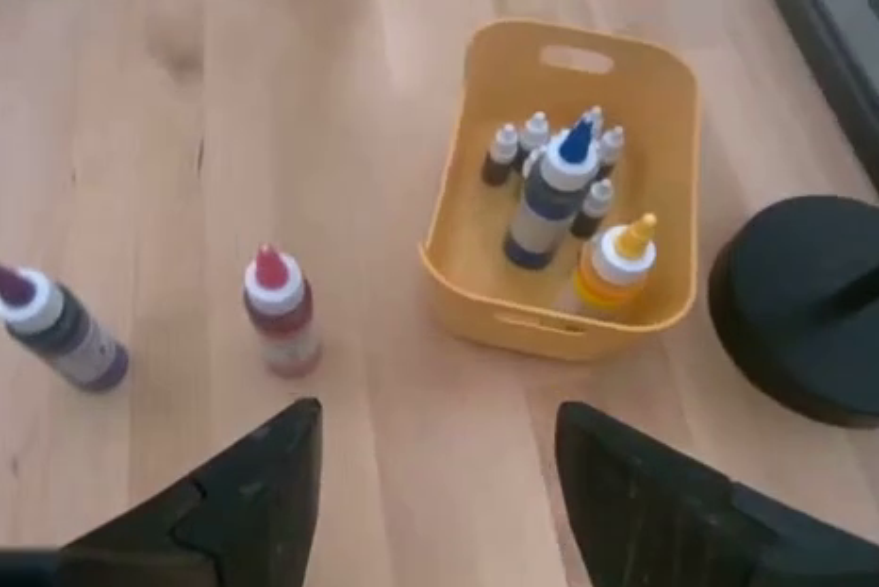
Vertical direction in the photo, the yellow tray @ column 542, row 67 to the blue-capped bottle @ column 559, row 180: down.
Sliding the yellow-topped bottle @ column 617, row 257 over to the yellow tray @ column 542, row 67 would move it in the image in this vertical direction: up.
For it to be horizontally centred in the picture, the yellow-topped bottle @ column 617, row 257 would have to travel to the left.
